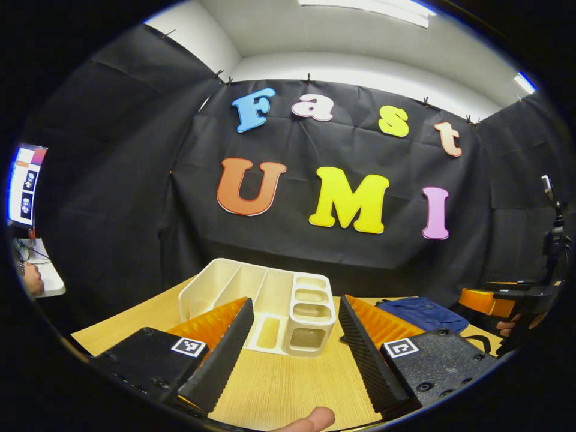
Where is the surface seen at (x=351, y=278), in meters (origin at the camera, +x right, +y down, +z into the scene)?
(0.280, 0.320, 0.775)

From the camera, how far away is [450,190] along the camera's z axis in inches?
25.59

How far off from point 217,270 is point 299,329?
316 mm

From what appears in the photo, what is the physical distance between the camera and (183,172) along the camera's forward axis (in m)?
0.816

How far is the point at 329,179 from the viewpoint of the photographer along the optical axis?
79.7 cm

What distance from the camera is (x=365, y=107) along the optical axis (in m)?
0.779

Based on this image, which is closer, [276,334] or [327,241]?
[276,334]

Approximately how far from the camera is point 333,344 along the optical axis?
37.4 centimetres

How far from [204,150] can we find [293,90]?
0.615 m

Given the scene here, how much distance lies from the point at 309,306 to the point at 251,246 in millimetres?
473

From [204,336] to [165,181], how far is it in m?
0.930

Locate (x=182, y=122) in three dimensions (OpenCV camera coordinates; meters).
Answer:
(-0.565, -0.554, 0.765)

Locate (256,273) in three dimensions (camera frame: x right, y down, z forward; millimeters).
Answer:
(-94, 189, 525)

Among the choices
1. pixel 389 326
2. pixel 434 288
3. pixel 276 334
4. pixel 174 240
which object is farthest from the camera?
pixel 174 240

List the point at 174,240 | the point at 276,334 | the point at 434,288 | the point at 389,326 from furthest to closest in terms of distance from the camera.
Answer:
the point at 174,240, the point at 434,288, the point at 276,334, the point at 389,326

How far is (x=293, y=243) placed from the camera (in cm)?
79.6

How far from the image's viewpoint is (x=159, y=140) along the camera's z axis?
677mm

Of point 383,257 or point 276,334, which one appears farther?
point 383,257

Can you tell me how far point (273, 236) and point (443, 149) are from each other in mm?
977

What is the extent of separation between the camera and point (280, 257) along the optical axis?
2.610 feet

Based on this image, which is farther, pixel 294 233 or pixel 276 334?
pixel 294 233

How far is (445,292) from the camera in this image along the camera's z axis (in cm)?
58.4

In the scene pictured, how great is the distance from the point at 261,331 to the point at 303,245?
1.479 feet
